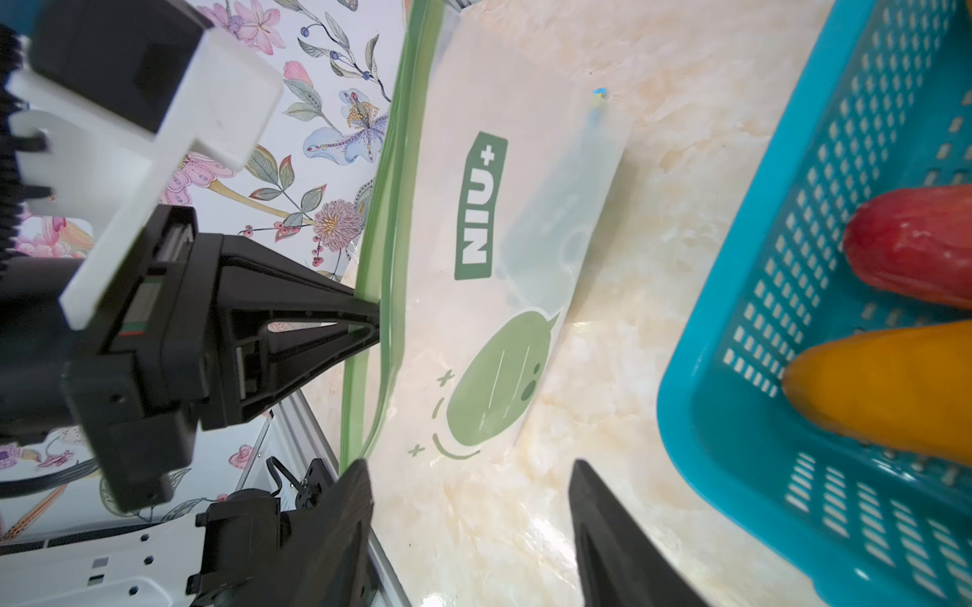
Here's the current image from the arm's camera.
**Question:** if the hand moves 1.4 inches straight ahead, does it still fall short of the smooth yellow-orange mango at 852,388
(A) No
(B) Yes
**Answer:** (B)

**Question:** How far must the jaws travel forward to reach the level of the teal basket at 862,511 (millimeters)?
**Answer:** 22 millimeters

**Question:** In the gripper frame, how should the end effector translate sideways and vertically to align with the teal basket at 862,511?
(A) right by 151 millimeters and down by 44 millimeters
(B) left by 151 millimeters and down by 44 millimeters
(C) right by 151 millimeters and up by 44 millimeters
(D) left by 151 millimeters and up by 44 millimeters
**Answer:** (A)

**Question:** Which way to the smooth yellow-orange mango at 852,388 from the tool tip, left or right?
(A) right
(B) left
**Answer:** (A)

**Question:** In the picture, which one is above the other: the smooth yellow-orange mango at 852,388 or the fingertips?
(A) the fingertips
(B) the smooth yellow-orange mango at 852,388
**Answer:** (B)

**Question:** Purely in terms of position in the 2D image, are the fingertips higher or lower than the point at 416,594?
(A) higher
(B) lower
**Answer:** (A)

